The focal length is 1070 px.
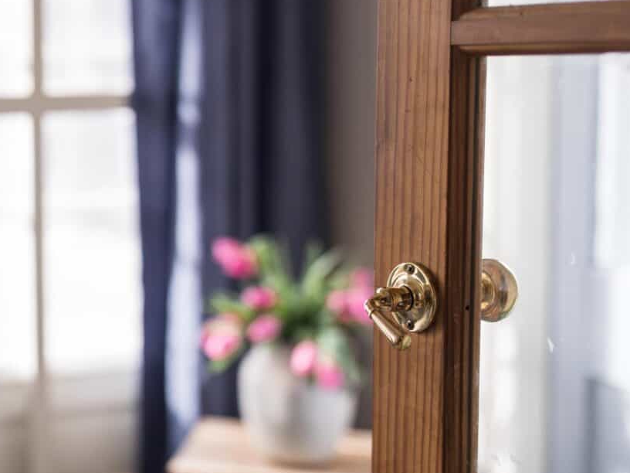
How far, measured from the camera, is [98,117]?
231 centimetres

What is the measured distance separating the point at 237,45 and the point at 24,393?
89 centimetres

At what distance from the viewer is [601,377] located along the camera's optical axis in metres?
0.87

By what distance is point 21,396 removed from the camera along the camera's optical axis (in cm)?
222

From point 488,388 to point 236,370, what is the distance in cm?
161

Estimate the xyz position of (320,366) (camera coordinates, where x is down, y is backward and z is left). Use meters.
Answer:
(0.24, -1.97, -0.01)

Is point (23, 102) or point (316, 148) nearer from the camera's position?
point (23, 102)

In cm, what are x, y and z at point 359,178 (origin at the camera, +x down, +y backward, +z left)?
(-14, -264, -11)

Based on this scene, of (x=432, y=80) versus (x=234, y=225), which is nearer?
(x=432, y=80)

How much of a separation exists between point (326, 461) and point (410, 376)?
1137 mm

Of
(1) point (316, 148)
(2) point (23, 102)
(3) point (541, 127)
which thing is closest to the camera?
(3) point (541, 127)

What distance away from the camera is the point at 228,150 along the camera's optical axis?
241 cm

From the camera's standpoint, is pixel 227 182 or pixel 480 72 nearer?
pixel 480 72

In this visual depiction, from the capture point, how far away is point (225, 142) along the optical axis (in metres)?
2.41

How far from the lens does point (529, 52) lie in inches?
34.6

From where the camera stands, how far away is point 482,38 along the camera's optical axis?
0.89 meters

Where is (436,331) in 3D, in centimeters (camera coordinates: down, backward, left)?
(8, -93, -11)

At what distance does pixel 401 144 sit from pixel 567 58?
0.55 feet

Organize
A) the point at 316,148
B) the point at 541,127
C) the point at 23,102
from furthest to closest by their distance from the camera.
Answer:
1. the point at 316,148
2. the point at 23,102
3. the point at 541,127

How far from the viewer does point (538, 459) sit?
36.3 inches

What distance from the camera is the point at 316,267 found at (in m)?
2.15

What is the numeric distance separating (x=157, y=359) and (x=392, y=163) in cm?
156

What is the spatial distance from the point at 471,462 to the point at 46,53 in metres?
1.55
